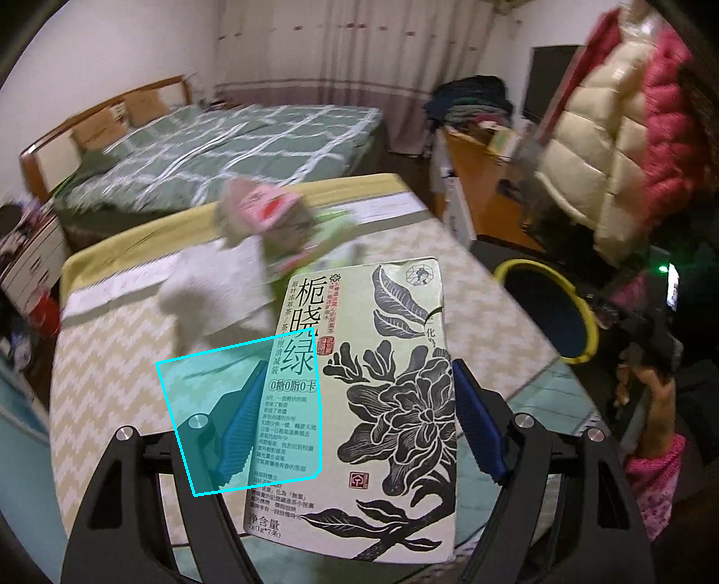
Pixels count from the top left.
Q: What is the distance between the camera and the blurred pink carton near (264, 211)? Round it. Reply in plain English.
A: The z-distance from the camera to the blurred pink carton near (264, 211) is 26 centimeters.
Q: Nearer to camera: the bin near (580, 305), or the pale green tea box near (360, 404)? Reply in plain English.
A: Between the bin near (580, 305) and the pale green tea box near (360, 404), the lens is nearest to the pale green tea box.
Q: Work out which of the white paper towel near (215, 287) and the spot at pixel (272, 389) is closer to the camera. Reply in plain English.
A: Measured from the camera, the closer of the white paper towel near (215, 287) and the spot at pixel (272, 389) is the spot at pixel (272, 389).
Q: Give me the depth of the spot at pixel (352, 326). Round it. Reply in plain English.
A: The depth at the spot at pixel (352, 326) is 10 centimeters.
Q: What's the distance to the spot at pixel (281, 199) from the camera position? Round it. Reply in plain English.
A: In this image, the depth of the spot at pixel (281, 199) is roughly 26 centimeters.
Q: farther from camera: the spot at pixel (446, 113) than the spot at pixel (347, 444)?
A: yes
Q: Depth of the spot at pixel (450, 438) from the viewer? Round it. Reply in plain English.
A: In camera coordinates, the spot at pixel (450, 438) has a depth of 7 centimeters.
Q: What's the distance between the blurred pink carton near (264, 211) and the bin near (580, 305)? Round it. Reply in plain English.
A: The direct distance between the blurred pink carton near (264, 211) and the bin near (580, 305) works out to 57 centimeters.
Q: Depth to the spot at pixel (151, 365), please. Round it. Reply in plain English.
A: The camera sees the spot at pixel (151, 365) at a depth of 21 centimeters.
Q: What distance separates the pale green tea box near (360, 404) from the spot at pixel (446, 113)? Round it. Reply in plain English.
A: The vector from the pale green tea box near (360, 404) to the spot at pixel (446, 113) has a length of 248 centimeters.
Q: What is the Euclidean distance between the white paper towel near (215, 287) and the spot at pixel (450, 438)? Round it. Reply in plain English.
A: The segment joining the white paper towel near (215, 287) and the spot at pixel (450, 438) has a length of 23 centimeters.
